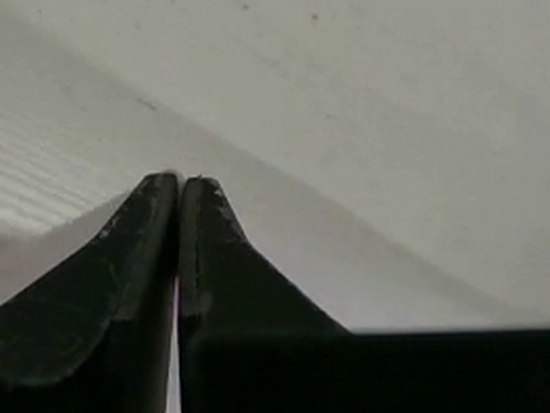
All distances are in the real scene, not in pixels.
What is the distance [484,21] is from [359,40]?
3.93 inches

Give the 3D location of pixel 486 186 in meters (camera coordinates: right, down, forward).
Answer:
(0.108, -0.011, 0.430)

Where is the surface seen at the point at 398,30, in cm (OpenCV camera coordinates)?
(6.0, -8.5, 39.1)

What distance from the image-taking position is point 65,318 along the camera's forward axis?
8.3 centimetres

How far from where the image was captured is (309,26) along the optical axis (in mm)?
353

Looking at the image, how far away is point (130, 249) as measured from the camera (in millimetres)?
105

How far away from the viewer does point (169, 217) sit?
124 mm

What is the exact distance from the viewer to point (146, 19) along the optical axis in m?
0.30

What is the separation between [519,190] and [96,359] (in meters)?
0.41

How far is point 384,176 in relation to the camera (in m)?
0.38

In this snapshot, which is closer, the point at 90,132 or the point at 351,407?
the point at 351,407

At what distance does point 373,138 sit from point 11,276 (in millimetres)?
182

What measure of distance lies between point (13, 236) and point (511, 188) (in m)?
0.28

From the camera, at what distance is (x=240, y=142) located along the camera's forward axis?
0.33 m

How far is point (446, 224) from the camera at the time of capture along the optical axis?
1.338ft

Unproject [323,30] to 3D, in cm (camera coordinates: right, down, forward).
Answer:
(2.2, -7.9, 35.9)

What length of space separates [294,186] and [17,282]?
0.13 m

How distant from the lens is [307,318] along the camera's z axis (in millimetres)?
85

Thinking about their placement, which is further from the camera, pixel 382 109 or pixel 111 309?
pixel 382 109

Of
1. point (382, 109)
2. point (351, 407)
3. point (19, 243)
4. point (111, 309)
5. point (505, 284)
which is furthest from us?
point (505, 284)

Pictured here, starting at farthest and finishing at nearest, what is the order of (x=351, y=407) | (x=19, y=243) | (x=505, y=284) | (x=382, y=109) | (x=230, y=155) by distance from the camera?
(x=505, y=284), (x=382, y=109), (x=230, y=155), (x=19, y=243), (x=351, y=407)

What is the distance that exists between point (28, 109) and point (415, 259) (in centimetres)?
20.2

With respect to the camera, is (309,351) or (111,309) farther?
(111,309)
